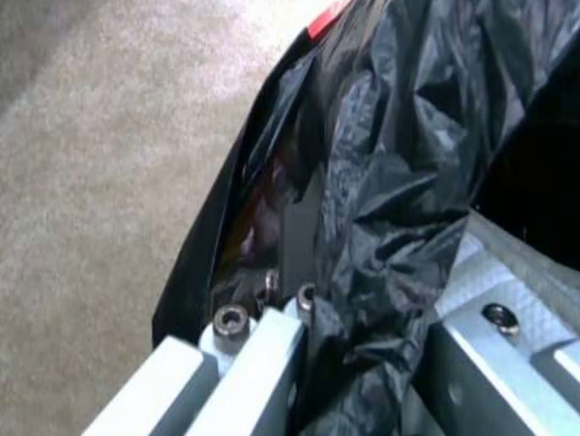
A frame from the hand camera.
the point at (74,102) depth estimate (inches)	23.3
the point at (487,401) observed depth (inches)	3.2
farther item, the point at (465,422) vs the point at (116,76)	point at (116,76)
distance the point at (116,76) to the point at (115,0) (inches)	5.7
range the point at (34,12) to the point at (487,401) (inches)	30.3
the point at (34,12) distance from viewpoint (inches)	25.5
